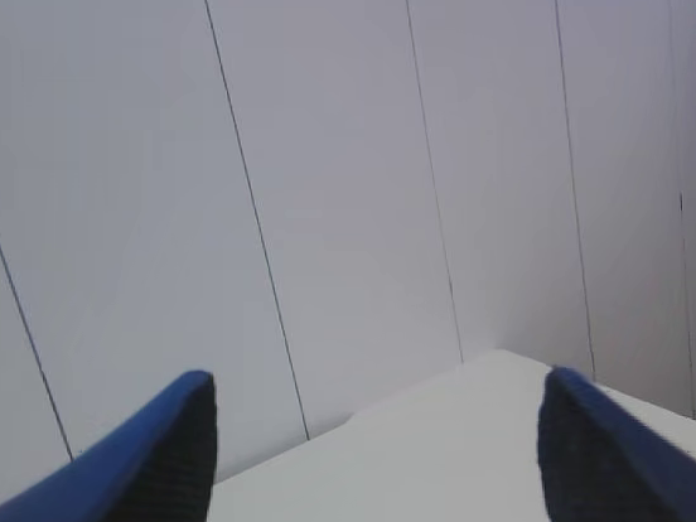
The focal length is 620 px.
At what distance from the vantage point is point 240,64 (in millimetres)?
1089

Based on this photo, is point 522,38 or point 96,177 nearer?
point 96,177

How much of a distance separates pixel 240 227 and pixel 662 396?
1412 mm

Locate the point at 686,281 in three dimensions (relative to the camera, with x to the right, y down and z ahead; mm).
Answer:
(989, 61, 1800)

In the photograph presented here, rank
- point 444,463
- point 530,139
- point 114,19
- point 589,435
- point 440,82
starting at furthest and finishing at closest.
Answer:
point 530,139 > point 440,82 > point 444,463 > point 114,19 > point 589,435

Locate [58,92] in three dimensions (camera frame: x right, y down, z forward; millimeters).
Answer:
(-446, -260, 973)

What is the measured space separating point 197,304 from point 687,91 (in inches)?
54.98

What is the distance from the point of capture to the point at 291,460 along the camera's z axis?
1.21m

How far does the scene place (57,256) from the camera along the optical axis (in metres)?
1.02

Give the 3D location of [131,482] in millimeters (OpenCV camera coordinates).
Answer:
(-28, 29, 84)

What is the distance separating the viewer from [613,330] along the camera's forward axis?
1691mm

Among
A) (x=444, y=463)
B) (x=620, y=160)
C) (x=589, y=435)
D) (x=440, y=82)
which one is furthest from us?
(x=620, y=160)

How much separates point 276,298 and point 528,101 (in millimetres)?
730

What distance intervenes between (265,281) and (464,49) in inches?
25.20

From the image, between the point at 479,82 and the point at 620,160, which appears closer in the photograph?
the point at 479,82

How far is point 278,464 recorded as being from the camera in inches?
47.57

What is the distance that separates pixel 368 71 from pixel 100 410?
79.1 cm

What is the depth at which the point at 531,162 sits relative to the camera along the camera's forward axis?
144.1cm

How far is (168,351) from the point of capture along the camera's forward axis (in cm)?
112.8

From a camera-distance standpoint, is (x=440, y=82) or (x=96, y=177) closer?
(x=96, y=177)

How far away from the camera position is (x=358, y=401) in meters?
1.34

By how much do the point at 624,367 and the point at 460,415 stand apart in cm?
74.3

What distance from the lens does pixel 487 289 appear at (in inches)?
57.09
